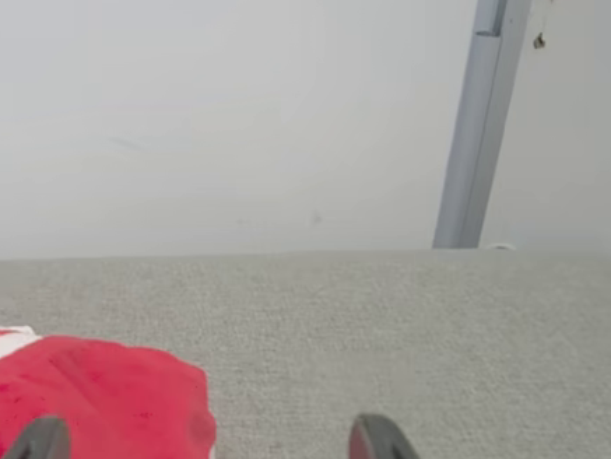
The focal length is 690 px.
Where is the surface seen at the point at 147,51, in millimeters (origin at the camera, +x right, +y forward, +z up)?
(-113, 499, 127)

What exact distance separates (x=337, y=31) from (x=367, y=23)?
2.1cm

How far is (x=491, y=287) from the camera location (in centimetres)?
38.6

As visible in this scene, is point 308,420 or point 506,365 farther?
point 506,365

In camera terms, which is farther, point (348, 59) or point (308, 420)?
point (348, 59)

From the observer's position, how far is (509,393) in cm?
29.2

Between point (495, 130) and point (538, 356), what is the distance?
0.35 metres

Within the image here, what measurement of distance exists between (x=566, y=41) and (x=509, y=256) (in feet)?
0.87

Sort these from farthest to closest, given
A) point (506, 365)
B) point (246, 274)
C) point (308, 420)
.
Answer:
point (246, 274) > point (506, 365) > point (308, 420)

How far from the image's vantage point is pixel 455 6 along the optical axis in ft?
1.75

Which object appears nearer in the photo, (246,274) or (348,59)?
(246,274)

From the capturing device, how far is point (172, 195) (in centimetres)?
54.4

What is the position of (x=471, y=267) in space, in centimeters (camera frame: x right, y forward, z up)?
(9.1, 40.6, -2.3)

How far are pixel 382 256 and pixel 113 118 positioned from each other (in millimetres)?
233

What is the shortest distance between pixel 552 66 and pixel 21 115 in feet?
1.40

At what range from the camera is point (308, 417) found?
259 millimetres

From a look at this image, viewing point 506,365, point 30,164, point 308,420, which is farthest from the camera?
point 30,164

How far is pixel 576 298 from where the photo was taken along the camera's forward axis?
386 millimetres

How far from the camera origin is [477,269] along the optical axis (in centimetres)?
40.7

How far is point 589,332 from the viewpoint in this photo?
0.35 meters

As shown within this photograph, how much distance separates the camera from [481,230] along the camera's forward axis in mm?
676

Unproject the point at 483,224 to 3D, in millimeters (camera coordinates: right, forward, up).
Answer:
(159, 673, 2)

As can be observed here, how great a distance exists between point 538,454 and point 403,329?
3.45 inches
